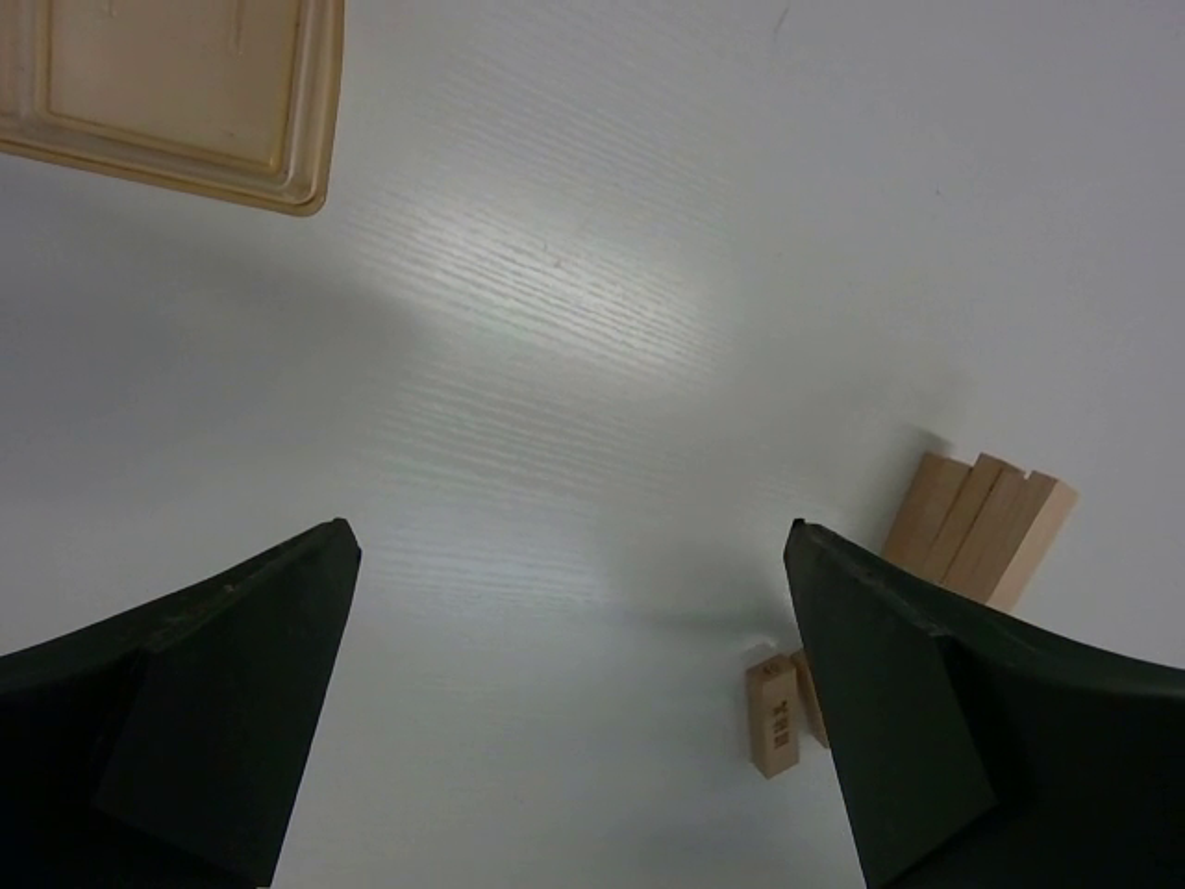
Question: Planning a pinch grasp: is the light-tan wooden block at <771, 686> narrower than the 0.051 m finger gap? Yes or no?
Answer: Yes.

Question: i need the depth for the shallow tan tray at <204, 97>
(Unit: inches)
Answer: About 8.5 in.

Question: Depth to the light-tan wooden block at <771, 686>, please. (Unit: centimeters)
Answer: About 40.2 cm.

